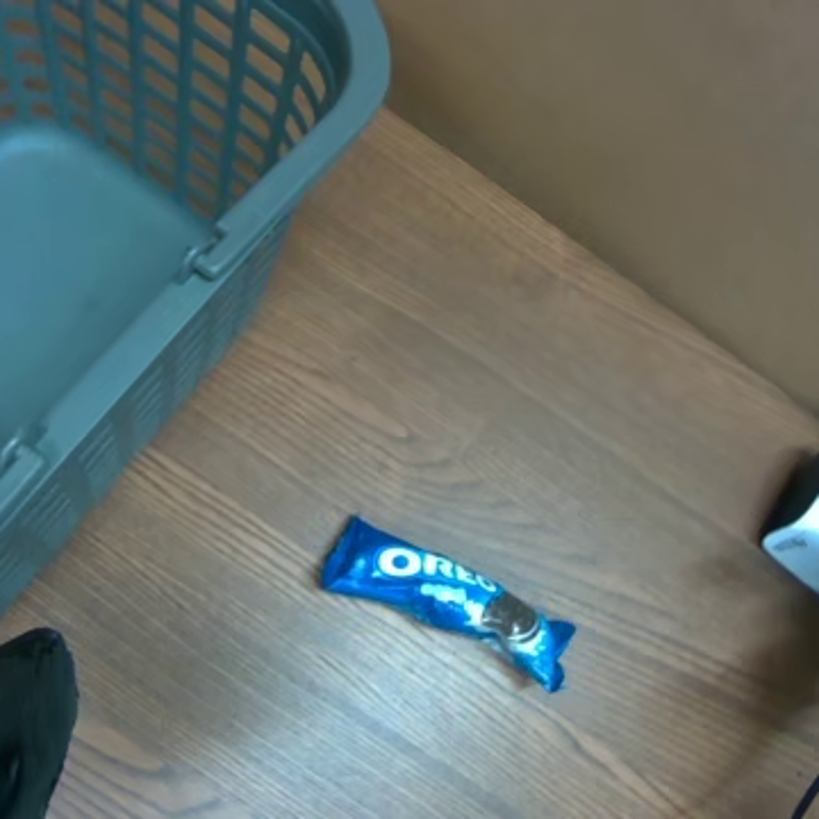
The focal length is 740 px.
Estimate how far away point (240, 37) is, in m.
0.387
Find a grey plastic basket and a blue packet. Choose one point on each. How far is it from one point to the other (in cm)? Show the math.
Grey plastic basket: pixel (23, 169), depth ≈ 54.8 cm
Blue packet: pixel (383, 569), depth ≈ 51.5 cm
Gap across the image ≈ 39.9 cm
Depth gap = 54.8 - 51.5 = 3.3 cm
Distance = √(gap across the image² + depth gap²) = √(39.9² + 3.3²) = 40.0 cm
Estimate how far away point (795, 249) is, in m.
0.592
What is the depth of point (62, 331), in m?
0.524
